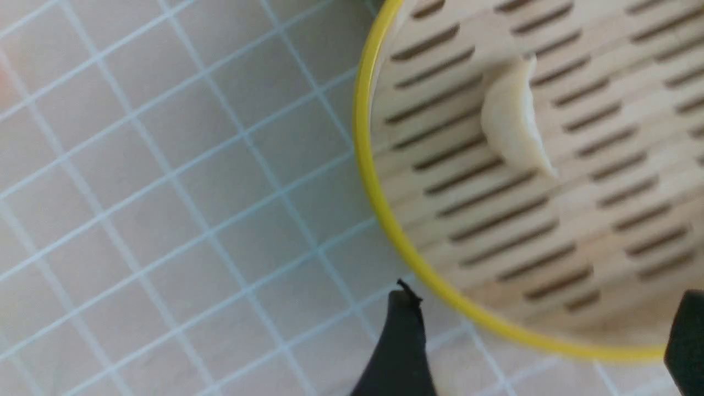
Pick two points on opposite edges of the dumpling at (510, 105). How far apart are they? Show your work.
Physical size ≈ 4.7 cm
Edge pixels: (504, 67), (522, 169)
Size in pixels = √((522 − 504)² + (169 − 67)²) = 104 px
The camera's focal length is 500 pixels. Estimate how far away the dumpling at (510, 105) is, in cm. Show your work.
Distance from the camera = focal length × physical size / size in pixels = 500 × 4.7 / 104 = 22.6 cm
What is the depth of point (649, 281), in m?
0.223
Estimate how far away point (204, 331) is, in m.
0.271
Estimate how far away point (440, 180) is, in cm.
23.0
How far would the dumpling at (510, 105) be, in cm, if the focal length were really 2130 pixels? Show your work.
Distance from the camera = focal length × physical size / size in pixels = 2130 × 4.7 / 104 = 96.3 cm
